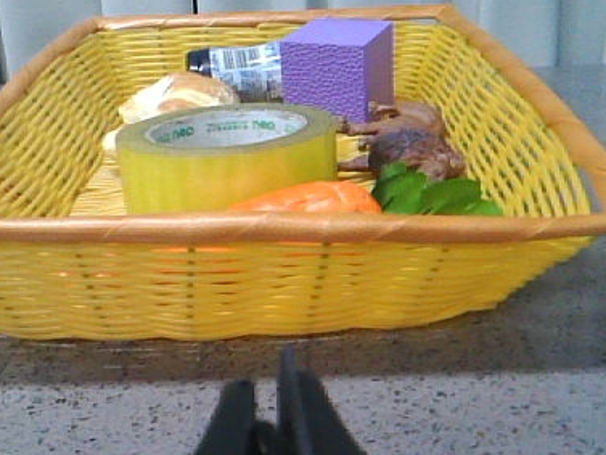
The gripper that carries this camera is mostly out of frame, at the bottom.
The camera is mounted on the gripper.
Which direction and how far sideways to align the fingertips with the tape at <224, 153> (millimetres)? 20 millimetres to the left, approximately.
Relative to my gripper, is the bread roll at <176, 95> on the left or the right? Left, judging by the image.
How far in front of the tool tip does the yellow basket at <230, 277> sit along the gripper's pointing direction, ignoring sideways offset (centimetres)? 16 centimetres or so.
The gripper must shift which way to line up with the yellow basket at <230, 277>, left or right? Left!
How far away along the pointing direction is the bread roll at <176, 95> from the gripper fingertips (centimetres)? 38 centimetres along the approach axis.
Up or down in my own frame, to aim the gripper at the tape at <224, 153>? In the gripper's frame, the vertical direction toward the tape at <224, 153> is down.
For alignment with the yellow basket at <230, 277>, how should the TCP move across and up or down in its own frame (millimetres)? You'd move 14 millimetres to the left and 46 millimetres down.
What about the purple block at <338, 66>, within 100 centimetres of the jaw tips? Yes
